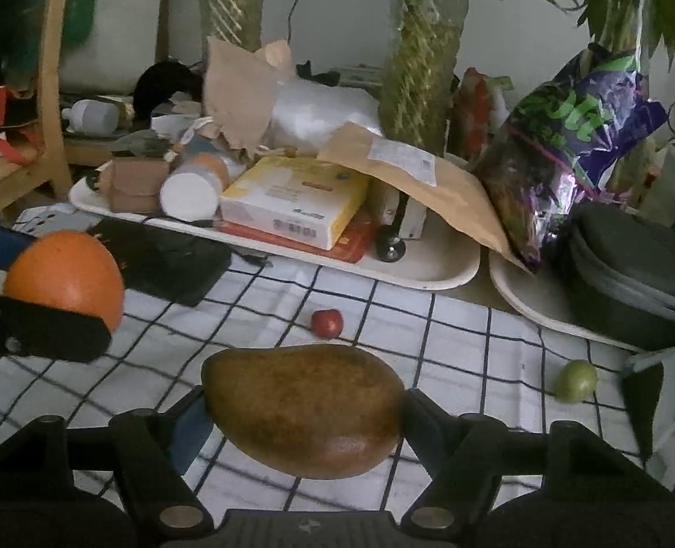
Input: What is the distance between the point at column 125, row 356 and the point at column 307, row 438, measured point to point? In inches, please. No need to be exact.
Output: About 8 in.
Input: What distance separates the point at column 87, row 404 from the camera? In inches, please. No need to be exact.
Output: About 9 in.
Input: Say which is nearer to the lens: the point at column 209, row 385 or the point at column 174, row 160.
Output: The point at column 209, row 385.
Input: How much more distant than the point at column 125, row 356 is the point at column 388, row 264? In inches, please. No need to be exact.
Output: About 4 in.
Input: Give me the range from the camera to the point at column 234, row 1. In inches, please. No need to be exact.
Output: About 16 in.
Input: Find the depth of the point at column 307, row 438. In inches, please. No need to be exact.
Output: About 5 in.
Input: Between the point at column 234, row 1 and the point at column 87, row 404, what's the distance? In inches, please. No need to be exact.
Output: About 17 in.
